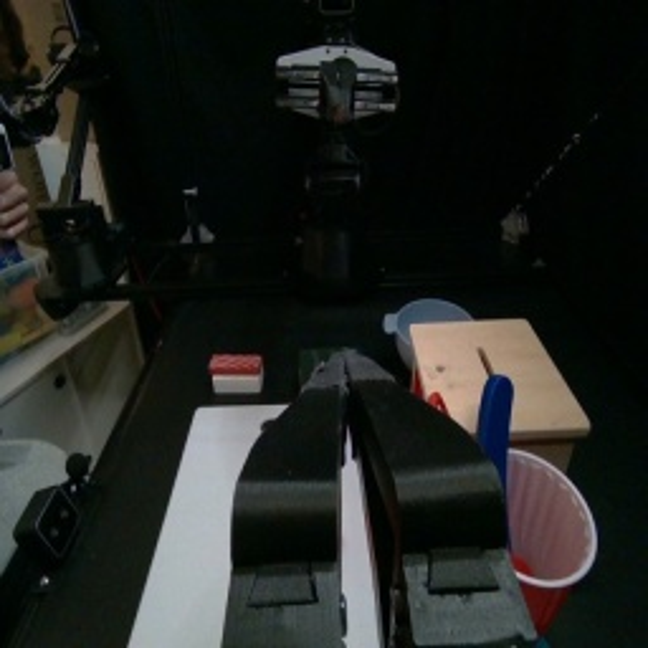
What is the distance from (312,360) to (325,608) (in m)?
0.511

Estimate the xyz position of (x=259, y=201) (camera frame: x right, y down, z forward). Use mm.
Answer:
(-152, -218, 935)

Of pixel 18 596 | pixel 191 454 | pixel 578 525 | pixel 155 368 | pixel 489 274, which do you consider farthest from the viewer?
pixel 489 274

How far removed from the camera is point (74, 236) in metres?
0.702

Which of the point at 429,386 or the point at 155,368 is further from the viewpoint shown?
the point at 155,368

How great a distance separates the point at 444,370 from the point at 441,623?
38.4 cm

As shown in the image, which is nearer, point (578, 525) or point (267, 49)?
point (578, 525)

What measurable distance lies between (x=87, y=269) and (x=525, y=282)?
83.9 centimetres

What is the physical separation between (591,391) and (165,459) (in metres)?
0.588

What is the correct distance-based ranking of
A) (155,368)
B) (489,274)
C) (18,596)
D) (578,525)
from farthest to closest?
(489,274)
(155,368)
(18,596)
(578,525)

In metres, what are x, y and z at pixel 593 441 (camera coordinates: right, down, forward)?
(0.341, 0.111, 0.496)

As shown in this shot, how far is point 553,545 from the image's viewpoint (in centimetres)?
32.4

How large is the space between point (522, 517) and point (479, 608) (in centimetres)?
33.5

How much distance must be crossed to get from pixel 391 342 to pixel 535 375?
0.873ft

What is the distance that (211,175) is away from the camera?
0.917 metres

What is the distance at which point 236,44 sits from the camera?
0.814m

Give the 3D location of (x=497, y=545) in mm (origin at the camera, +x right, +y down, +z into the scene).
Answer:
(32, 30, 71)

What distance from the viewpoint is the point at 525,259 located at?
85.3cm

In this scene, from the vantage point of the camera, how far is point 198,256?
91.9 cm

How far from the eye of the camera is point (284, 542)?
0.071m

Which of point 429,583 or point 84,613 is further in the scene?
point 84,613

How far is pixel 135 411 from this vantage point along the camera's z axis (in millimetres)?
560

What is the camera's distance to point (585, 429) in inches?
14.56
